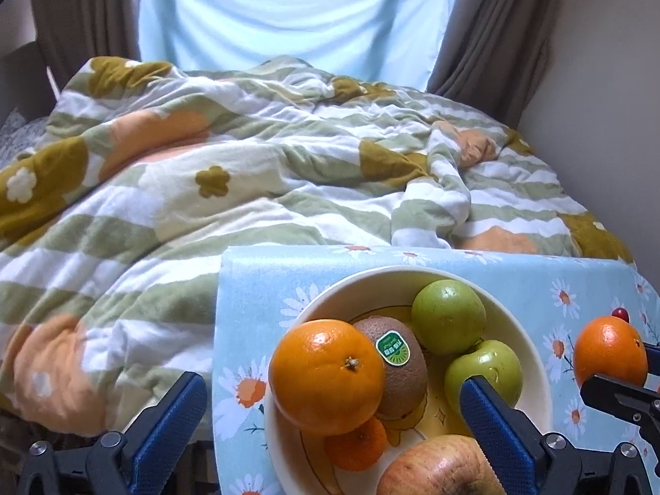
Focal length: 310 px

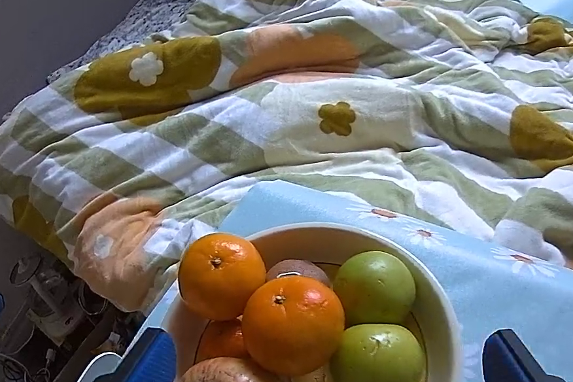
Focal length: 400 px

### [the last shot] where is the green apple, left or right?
right

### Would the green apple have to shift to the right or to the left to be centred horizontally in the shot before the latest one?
left

